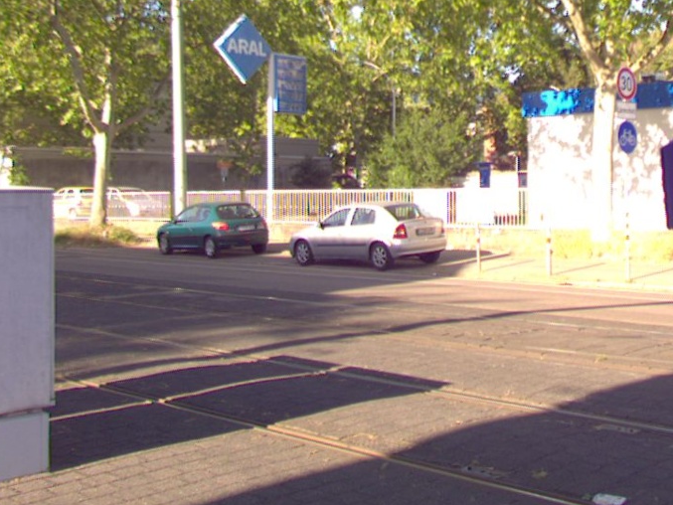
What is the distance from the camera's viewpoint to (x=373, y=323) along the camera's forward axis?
10785mm

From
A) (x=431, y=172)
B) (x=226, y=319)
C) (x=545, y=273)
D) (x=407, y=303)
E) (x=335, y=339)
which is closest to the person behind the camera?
(x=335, y=339)

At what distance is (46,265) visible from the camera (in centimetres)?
509

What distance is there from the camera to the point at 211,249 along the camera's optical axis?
2640 cm

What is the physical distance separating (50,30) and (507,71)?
32.3 meters

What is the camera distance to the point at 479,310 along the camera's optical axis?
11636 millimetres

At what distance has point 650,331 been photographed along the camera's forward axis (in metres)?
9.68

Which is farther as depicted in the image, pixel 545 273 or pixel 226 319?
pixel 545 273

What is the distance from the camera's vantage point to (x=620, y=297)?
14717mm

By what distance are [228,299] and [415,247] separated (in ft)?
26.1

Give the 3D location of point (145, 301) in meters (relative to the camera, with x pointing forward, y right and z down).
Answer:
(13.82, -2.49, 0.62)

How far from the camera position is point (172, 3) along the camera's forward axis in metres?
36.6

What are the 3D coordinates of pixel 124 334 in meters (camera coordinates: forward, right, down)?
(10.43, -2.07, 0.79)

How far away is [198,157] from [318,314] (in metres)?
50.9

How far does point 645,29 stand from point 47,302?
1773 cm

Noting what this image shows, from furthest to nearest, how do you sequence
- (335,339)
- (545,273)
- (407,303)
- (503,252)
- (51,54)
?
(51,54) > (503,252) > (545,273) > (407,303) > (335,339)

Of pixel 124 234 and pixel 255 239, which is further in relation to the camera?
pixel 124 234

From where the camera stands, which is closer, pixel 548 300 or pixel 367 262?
pixel 548 300

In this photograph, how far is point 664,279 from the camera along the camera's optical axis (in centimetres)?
1724

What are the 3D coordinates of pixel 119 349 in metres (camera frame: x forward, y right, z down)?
(9.39, -1.91, 0.83)

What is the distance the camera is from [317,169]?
55665mm

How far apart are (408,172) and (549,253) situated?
12188 mm

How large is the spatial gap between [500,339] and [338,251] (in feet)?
43.5
